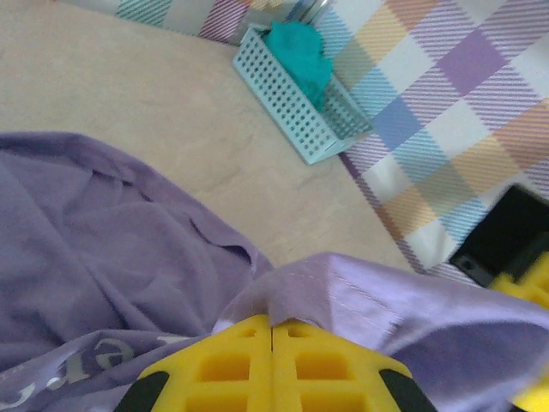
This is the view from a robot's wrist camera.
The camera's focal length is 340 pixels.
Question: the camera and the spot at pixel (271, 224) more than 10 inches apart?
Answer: Yes

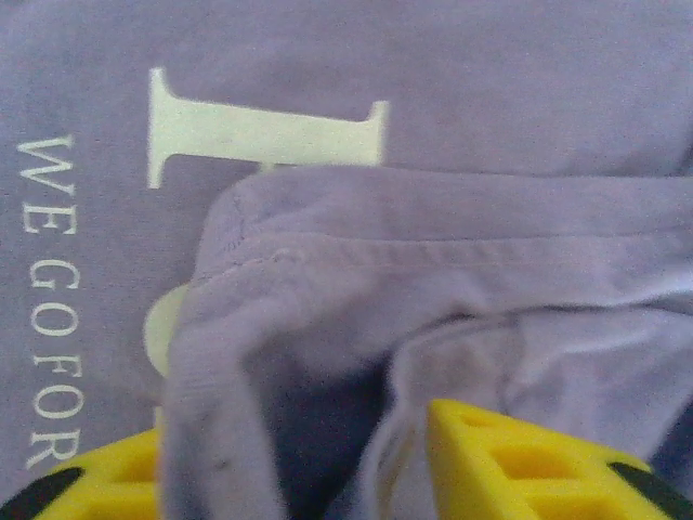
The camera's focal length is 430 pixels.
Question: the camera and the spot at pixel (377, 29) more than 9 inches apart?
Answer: No

